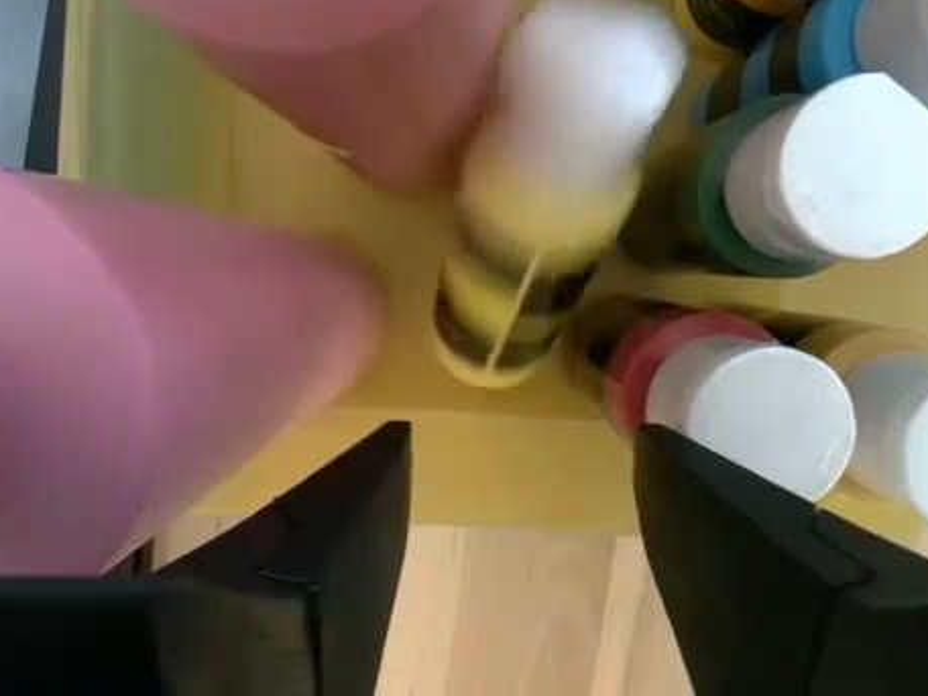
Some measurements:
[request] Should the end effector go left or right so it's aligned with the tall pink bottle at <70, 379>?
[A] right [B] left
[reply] B
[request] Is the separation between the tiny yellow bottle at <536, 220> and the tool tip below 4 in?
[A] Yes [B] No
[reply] A
